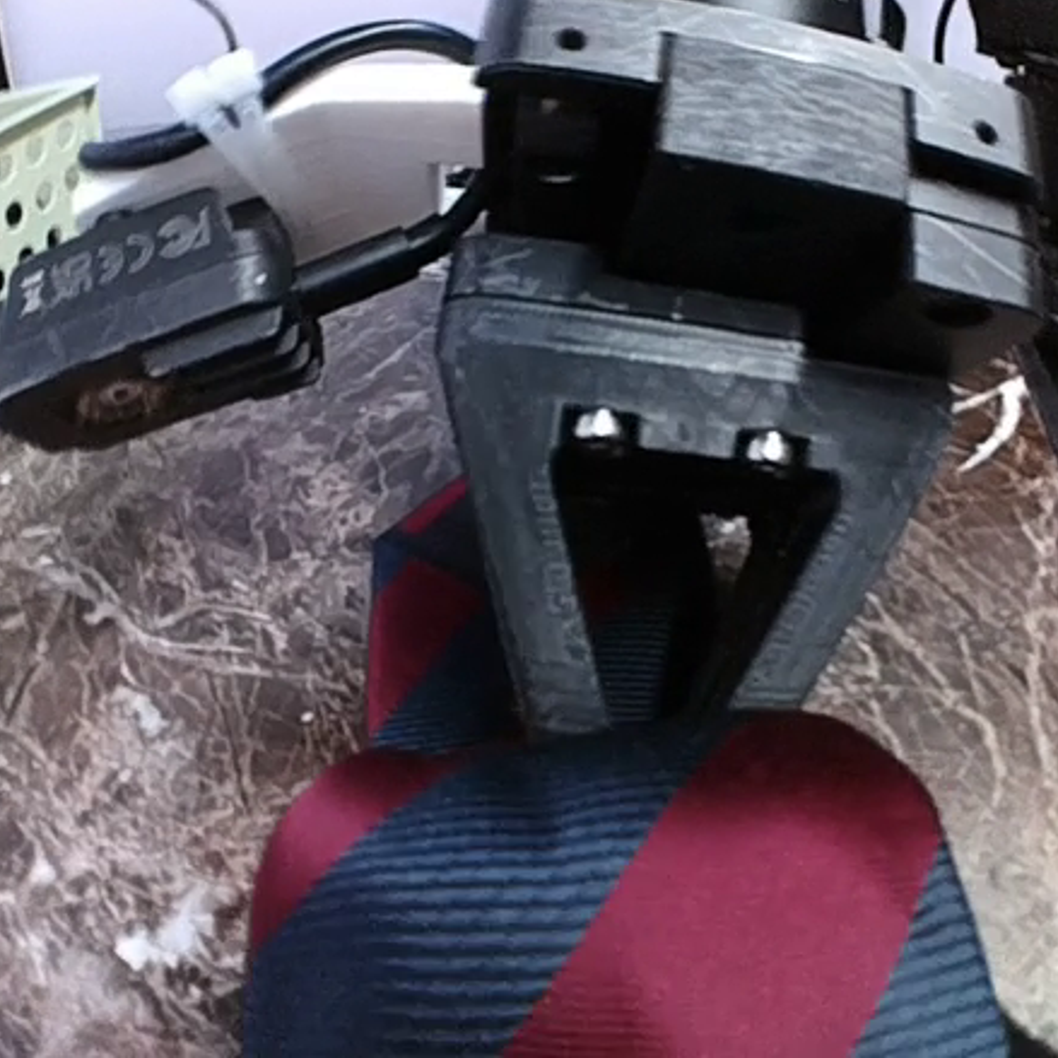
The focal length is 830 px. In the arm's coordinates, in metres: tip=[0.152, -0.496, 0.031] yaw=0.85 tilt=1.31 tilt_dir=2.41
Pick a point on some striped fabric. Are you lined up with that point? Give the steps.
Striped fabric: at (726, 888)
Spot straight below the gripper: (632, 971)
Offset right in the image ≈ 0.006 m
Offset up in the image ≈ -0.011 m, after correcting for the viewing angle (in raw pixels, the point is above the landing spot)
Image right, in the arm's axes = (cos(yaw), sin(yaw)) = (cos(0.85), sin(0.85)) = (0.660, 0.751)
Image up, in the arm's axes = (-sin(yaw), cos(yaw)) = (-0.751, 0.660)
Move = offset right × image right + offset up × image up = 0.006 × (0.660, 0.751) + (-0.011) × (-0.751, 0.660) = (0.012, -0.003) m
Target = tip + move = (0.152, -0.496) + (0.012, -0.003) = (0.164, -0.499) m
Length of the move = √(0.012² + (-0.003)²) = 0.012 m
Lined up (within 0.02 m)? 0.012 < 0.02, so yes
